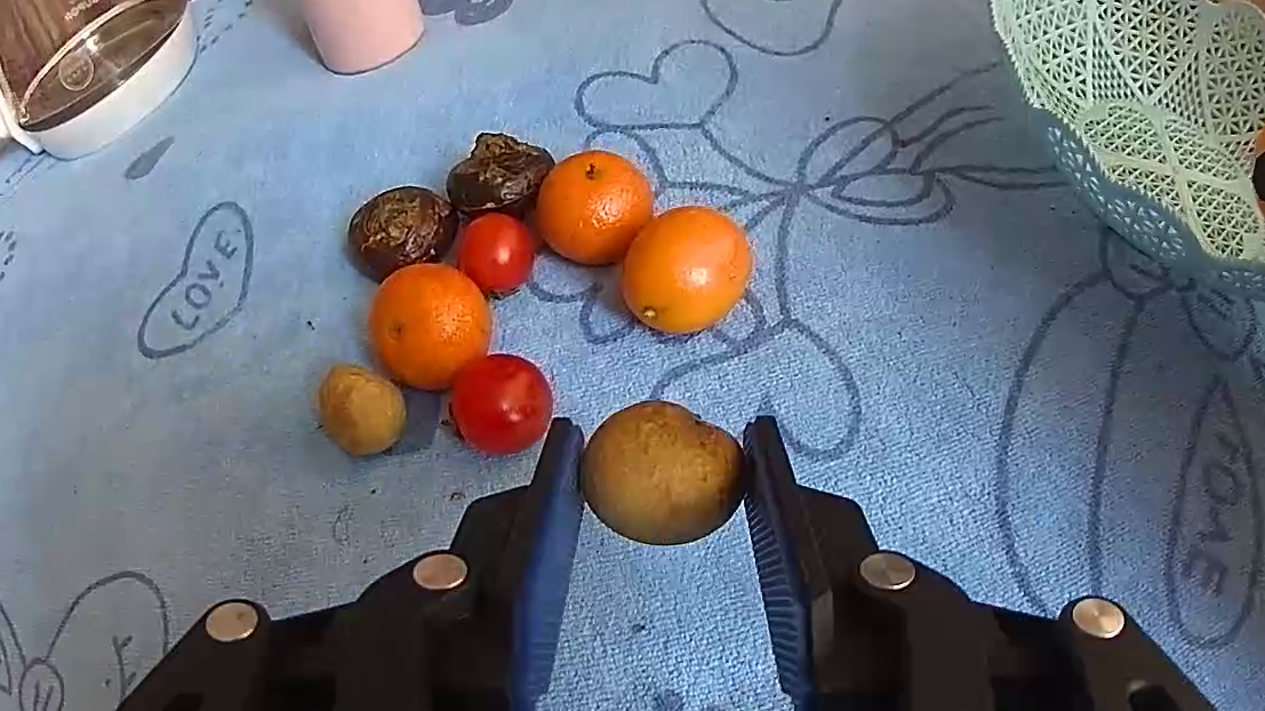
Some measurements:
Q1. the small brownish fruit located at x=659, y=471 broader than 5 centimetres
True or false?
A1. False.

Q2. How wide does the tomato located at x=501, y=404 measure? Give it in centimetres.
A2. 2.9 centimetres.

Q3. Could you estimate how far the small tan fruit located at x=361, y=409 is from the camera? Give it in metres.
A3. 0.187 metres.

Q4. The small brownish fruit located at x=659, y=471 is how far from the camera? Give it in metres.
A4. 0.107 metres.

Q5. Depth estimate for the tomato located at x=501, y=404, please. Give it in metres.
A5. 0.187 metres.

